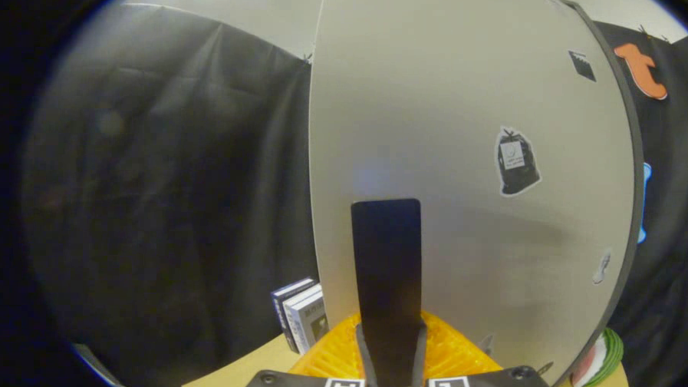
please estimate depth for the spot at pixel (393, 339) 10.8 cm
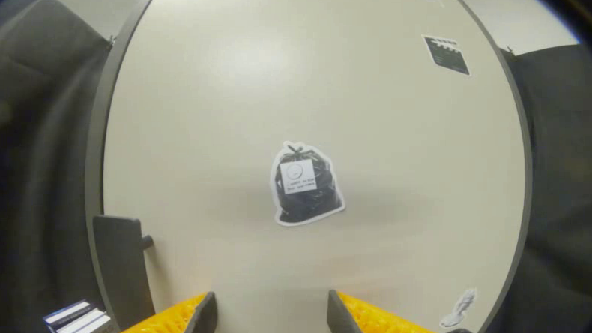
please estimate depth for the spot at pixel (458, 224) 15.7 cm
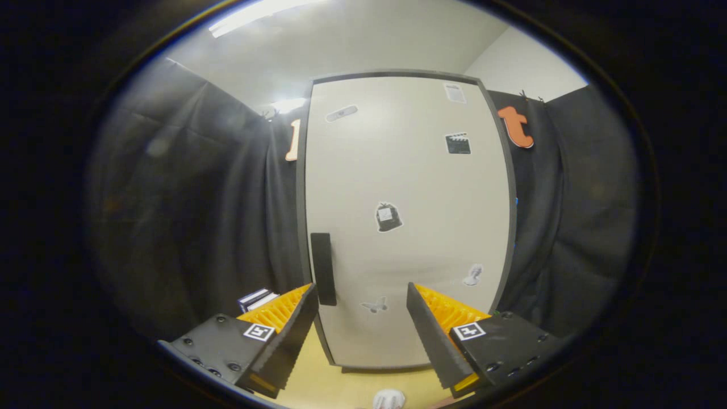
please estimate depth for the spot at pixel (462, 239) 26.0 cm
